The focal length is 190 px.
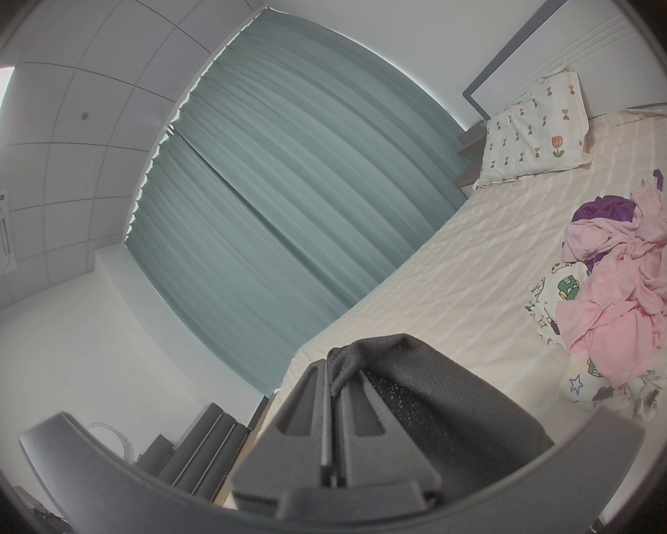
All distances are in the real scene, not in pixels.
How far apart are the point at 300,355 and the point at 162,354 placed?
1.721 meters

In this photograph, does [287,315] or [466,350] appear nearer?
[466,350]

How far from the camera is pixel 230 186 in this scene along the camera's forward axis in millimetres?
1447

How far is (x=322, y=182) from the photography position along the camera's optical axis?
1349 mm

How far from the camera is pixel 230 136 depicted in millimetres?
1324

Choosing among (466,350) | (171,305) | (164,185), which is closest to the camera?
(466,350)

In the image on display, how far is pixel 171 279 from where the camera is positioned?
1.806 meters

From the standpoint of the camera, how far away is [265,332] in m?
1.803

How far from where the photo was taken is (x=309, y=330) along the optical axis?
1711 mm

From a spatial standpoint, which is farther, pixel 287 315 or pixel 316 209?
pixel 287 315

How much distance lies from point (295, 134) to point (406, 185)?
0.913 meters

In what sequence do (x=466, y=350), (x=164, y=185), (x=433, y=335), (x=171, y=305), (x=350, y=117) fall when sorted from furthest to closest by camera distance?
(x=171, y=305) → (x=164, y=185) → (x=350, y=117) → (x=433, y=335) → (x=466, y=350)

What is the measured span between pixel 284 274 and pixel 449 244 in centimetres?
123.4

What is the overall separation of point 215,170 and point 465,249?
188.8cm

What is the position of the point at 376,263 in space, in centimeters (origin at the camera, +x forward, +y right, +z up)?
(145.9, 32.8, 2.6)

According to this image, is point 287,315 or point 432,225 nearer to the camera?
point 432,225

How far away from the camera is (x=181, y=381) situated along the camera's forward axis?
1.647 meters

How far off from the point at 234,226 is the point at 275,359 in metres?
1.400

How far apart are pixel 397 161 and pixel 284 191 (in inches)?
34.33

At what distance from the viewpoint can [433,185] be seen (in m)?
1.268

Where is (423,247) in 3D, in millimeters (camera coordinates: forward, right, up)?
(1024, 504, 105)

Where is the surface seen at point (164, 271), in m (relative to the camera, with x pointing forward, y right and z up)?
(1.793, -1.953, -0.070)

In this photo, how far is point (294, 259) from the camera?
1.527 m
